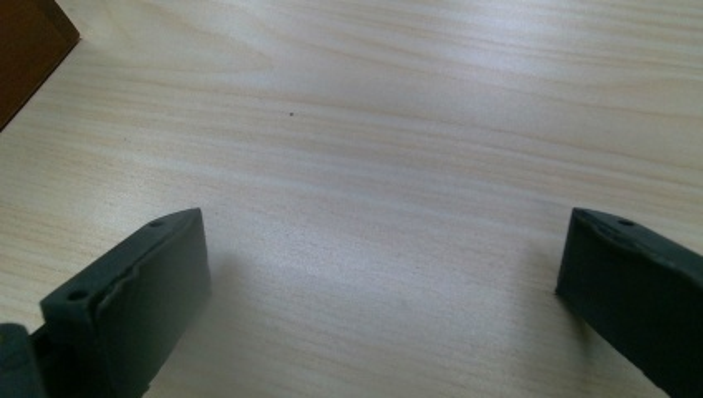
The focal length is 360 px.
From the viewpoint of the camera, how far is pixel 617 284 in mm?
70

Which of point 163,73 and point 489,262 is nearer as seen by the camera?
point 489,262

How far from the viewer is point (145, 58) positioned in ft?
0.444

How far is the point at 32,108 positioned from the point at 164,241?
0.101m

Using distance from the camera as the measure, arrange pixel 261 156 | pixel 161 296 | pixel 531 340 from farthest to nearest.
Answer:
pixel 261 156, pixel 531 340, pixel 161 296

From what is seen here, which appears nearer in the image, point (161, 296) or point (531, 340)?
point (161, 296)

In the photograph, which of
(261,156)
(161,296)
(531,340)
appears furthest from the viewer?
(261,156)

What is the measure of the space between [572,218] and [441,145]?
0.155 feet

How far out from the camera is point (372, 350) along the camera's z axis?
89 mm

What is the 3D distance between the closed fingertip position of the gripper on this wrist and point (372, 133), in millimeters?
31

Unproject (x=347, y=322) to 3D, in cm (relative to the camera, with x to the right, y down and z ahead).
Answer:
(-0.1, 3.2, 9.2)

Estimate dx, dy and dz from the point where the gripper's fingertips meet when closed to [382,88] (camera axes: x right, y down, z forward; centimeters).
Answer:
(0.2, -4.8, 1.7)

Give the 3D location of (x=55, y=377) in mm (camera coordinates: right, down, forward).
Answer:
(-41, 25, 50)

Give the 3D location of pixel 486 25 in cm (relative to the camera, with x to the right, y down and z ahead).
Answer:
(5.5, -7.0, 14.3)

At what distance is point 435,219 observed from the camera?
105 mm

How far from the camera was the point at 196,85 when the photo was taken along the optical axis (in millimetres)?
130

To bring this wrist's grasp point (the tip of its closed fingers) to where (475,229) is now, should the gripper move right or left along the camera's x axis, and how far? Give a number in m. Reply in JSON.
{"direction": "right", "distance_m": 0.027}

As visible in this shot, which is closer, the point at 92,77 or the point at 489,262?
the point at 489,262

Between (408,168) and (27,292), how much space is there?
0.372 ft

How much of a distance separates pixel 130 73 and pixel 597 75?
0.173m

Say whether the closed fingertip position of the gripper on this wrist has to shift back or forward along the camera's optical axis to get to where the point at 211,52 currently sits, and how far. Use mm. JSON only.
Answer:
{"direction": "forward", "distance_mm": 25}

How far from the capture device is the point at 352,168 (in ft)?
0.373

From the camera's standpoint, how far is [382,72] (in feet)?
0.436

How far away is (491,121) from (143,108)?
121 millimetres

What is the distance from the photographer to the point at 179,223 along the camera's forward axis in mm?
76

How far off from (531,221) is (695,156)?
0.063 meters

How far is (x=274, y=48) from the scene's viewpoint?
13.8 centimetres
